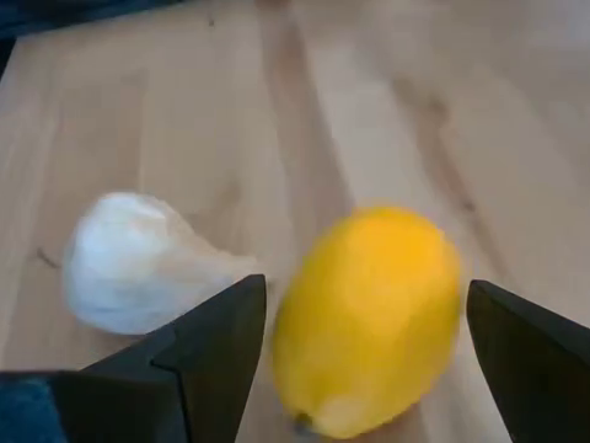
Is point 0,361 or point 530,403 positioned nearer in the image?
point 530,403

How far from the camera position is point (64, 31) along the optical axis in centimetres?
28.4

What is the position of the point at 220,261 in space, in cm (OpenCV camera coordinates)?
(-2.6, 1.4, 14.4)

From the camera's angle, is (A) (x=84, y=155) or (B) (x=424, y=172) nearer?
(B) (x=424, y=172)

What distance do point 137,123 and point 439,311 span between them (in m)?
0.185

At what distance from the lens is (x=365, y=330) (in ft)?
0.302

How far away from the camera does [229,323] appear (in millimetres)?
77

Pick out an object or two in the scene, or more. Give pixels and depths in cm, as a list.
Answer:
- yellow lemon (368, 321): 9.2 cm
- garlic bulb (135, 266): 12.4 cm

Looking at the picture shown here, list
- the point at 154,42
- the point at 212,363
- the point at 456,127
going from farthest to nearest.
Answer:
the point at 154,42 → the point at 456,127 → the point at 212,363

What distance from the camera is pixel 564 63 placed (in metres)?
0.192

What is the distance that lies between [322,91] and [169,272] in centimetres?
12.8

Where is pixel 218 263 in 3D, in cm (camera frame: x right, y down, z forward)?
(-2.6, 1.5, 14.2)

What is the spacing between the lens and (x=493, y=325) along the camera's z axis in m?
0.088

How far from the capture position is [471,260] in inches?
5.66

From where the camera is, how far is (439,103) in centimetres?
19.1

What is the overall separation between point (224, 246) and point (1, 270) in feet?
0.314

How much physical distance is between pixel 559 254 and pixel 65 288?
167 millimetres

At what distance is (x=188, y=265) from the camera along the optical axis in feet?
0.439
